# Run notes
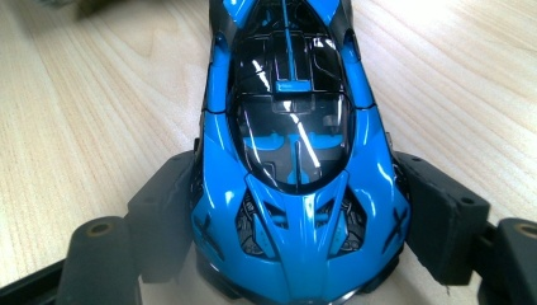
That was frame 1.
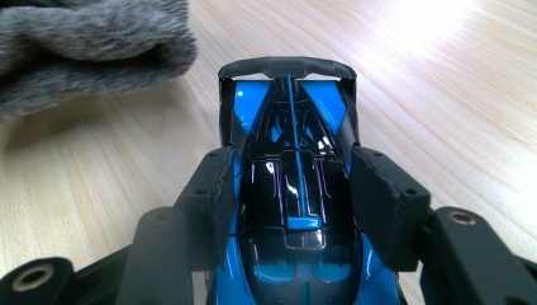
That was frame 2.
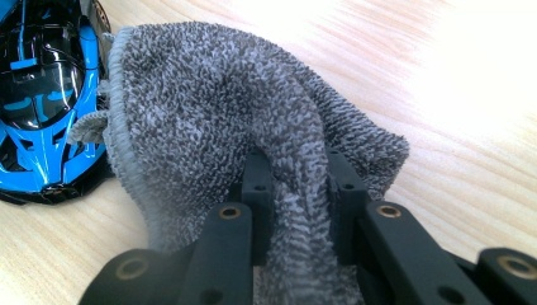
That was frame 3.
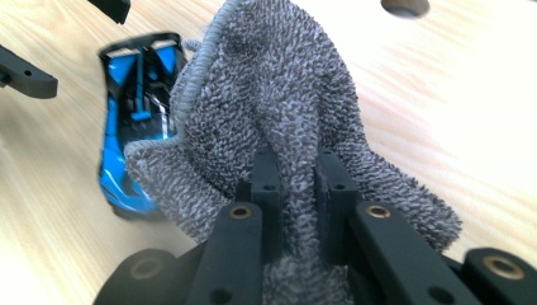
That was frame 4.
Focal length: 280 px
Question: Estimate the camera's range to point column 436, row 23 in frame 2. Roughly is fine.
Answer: I'd say 22 cm.

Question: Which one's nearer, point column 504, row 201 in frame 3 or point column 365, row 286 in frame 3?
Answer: Point column 365, row 286 in frame 3 is the nearer one.

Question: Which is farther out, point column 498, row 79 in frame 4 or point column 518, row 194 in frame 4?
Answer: Point column 498, row 79 in frame 4, by depth.

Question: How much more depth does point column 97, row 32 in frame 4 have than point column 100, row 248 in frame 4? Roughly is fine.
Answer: Looks like 11 cm.

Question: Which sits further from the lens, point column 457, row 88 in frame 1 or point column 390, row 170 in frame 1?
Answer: Probably point column 457, row 88 in frame 1.

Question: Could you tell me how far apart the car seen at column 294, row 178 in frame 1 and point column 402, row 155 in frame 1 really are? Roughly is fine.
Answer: About 4 cm, straight-line.

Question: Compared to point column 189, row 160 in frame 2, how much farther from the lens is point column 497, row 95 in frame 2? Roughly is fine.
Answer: 3 cm behind.

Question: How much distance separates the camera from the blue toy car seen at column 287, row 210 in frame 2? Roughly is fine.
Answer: Close to 8 cm.

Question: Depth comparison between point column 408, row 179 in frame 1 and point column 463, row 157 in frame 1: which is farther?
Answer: That would be point column 463, row 157 in frame 1.

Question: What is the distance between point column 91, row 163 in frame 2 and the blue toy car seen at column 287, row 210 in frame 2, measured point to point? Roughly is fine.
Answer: Roughly 12 cm in a straight line.

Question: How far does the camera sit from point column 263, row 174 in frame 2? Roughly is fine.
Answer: Roughly 9 cm.

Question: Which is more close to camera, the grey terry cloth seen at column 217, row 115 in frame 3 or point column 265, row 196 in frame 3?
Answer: Should be point column 265, row 196 in frame 3.

